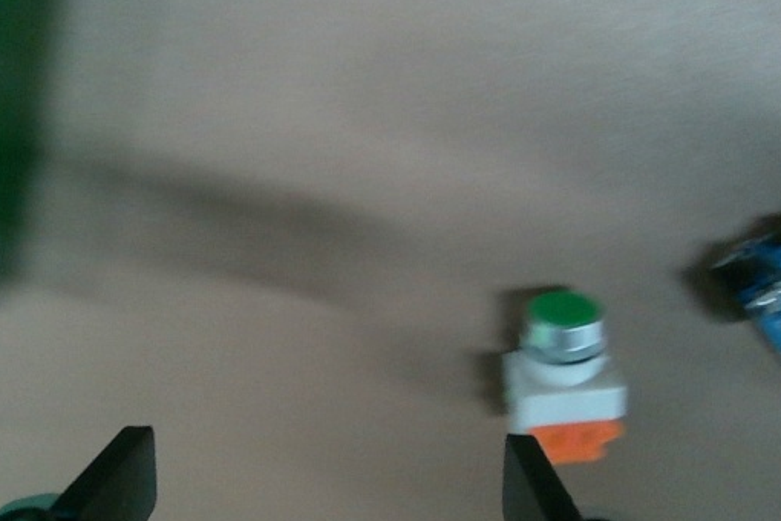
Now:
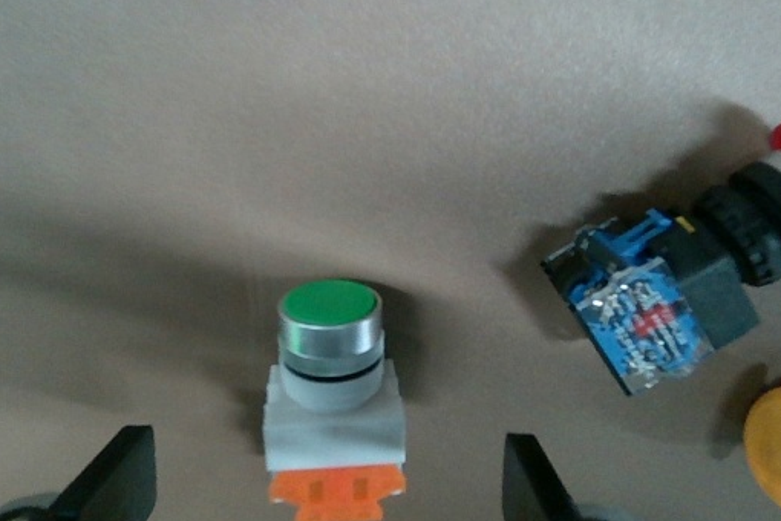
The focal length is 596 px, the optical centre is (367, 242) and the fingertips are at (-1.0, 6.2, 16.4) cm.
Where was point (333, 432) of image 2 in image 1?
[568, 399]
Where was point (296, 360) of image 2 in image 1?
[541, 350]
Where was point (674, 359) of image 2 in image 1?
out of view
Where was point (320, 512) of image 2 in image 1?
[559, 454]
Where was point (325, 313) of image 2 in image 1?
[565, 318]
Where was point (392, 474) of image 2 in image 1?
[609, 427]
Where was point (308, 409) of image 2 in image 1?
[550, 384]
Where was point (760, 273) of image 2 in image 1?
out of view
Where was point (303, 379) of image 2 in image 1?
[546, 363]
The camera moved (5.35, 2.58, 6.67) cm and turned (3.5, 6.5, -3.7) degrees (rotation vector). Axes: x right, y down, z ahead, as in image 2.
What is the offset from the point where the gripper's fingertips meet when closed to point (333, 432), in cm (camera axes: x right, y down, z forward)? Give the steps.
Same point in image 1: (568, 399)
Lens distortion: small
With the camera's turn undone = (568, 399) rotated by (-3.5, -6.5, 3.7) degrees = (487, 444)
Parallax in x = 487 − 333 = 154 px
Pixels from centre = 487 − 367 = 120 px
Depth = (focal length × move right − pixels from centre × move ahead) / parallax = (596 × 5.35 − 120 × 6.67) / 154 = (3188.6 − 800.4) / 154 = 2388.2 / 154 = 15.5 cm
Right of the camera = (x − centre x) × depth / focal length = (333 − 367) × 15.5 / 596 = -0.9 cm
Down from the camera = (y − centre y) × depth / focal length = (432 − 242) × 15.5 / 596 = 4.9 cm
Offset = (right, down, depth) − fingertips = (-0.9, 4.9, 15.5) − (-1.0, 6.2, 16.4) = (0.1, -1.3, -0.9) cm
Would closing now pinch that exact spot? maybe
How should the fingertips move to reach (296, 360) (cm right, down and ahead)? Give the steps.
Same point in image 1: (541, 350)
Lens distortion: small
With the camera's turn undone = (541, 350) rotated by (-3.5, -6.5, 3.7) degrees = (463, 394)
Parallax in x = 463 − 296 = 167 px
Pixels from centre = 463 − 367 = 96 px
Depth = (focal length × move right − pixels from centre × move ahead) / parallax = (596 × 5.35 − 96 × 6.67) / 167 = (3188.6 − 640.32) / 167 = 2548.28 / 167 = 15.3 cm
Right of the camera = (x − centre x) × depth / focal length = (296 − 367) × 15.3 / 596 = -1.8 cm
Down from the camera = (y − centre y) × depth / focal length = (360 − 242) × 15.3 / 596 = 3.0 cm
Offset = (right, down, depth) − fingertips = (-1.8, 3.0, 15.3) − (-1.0, 6.2, 16.4) = (-0.8, -3.2, -1.1) cm
Would closing now pinch that exact spot? no
